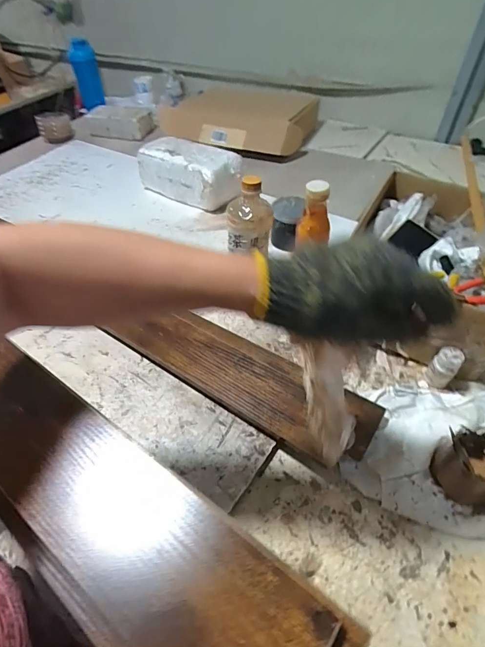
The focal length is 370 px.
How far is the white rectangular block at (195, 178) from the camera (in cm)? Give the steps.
Edges: (136, 159), (240, 185)
Actual size ≈ 25.7 cm
Size in the image = √((240 − 136)² + (185 − 159)²) = 107 px
Distance from the camera = focal length × actual size ÷ size in the image = 370 × 25.7 ÷ 107 = 88.9 cm
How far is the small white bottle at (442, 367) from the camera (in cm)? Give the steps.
Edges: (458, 348), (430, 387)
Actual size ≈ 6.8 cm
Size in the image = √((458 − 430)² + (387 − 348)²) = 48 px
Distance from the camera = focal length × actual size ÷ size in the image = 370 × 6.8 ÷ 48 = 52.4 cm
